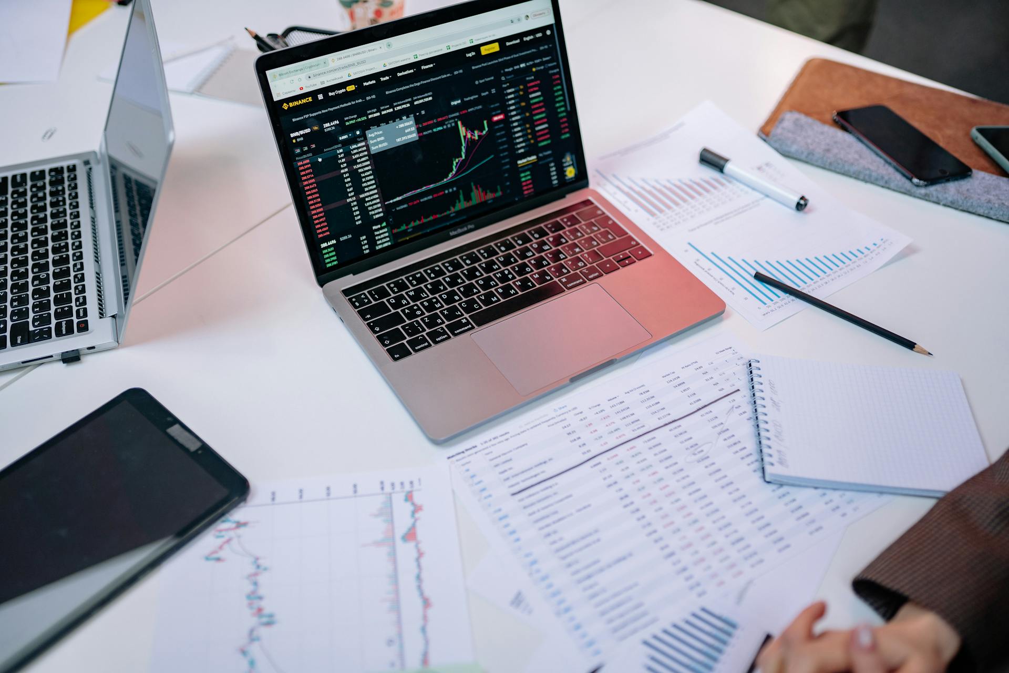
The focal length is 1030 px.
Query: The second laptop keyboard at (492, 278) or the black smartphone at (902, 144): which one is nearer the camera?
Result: second laptop keyboard
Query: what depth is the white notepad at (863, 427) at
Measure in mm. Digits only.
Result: 850
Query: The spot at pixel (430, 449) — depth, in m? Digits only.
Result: 0.843
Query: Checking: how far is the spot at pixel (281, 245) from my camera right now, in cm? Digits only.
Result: 101.4
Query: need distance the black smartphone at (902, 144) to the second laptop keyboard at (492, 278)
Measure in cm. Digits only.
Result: 48.9
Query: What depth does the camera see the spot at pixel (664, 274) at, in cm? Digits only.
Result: 96.3
